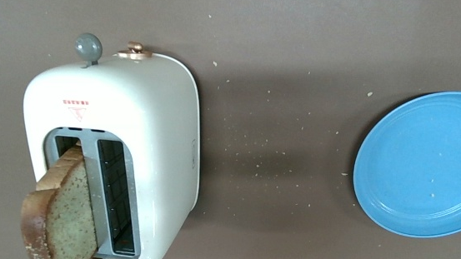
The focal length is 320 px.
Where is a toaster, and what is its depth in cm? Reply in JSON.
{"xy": [127, 105], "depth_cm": 27.4}
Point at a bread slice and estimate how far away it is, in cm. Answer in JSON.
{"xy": [57, 215], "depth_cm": 26.6}
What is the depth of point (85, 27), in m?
0.41
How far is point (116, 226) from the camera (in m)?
0.35
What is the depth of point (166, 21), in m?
0.39
